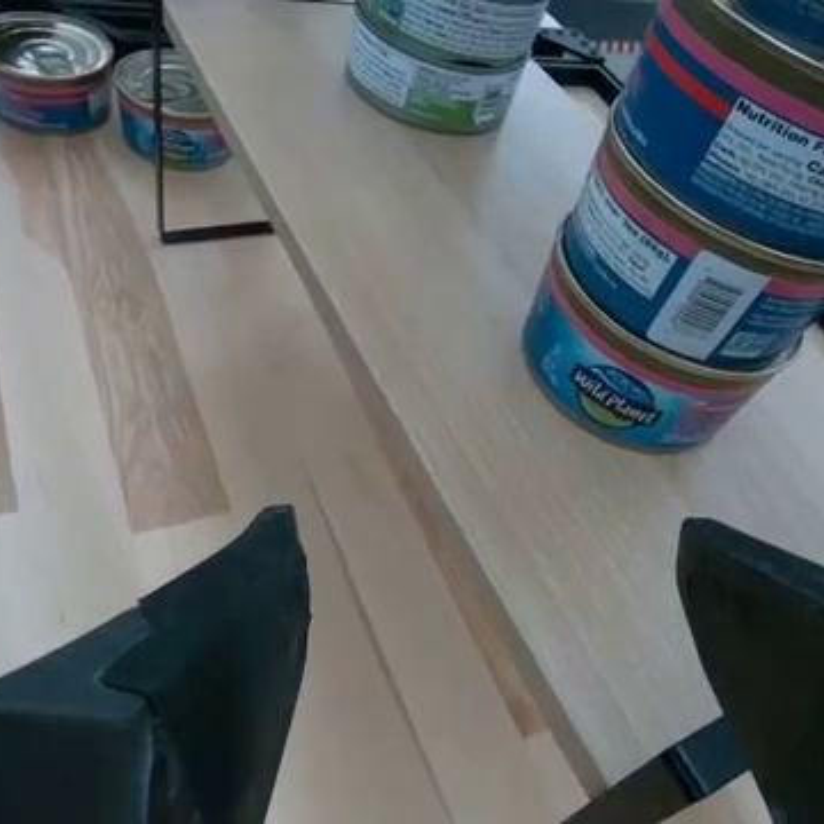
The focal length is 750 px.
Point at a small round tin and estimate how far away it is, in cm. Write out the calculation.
Pixel: (197, 149)
Endpoints: (133, 56), (190, 171)
Size in the image = √((190 - 133)² + (171 - 56)²) = 128 px
Actual size ≈ 8.8 cm
Depth = focal length · actual size / size in the image = 750 · 8.8 / 128 = 51.6 cm
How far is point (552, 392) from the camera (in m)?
0.246
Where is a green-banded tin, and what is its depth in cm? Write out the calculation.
Pixel: (452, 99)
Endpoints: (348, 59), (510, 103)
Size in the image = √((510 - 348)² + (103 - 59)²) = 168 px
Actual size ≈ 7.7 cm
Depth = focal length · actual size / size in the image = 750 · 7.7 / 168 = 34.4 cm
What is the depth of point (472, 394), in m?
0.243
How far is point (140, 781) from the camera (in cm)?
5.5
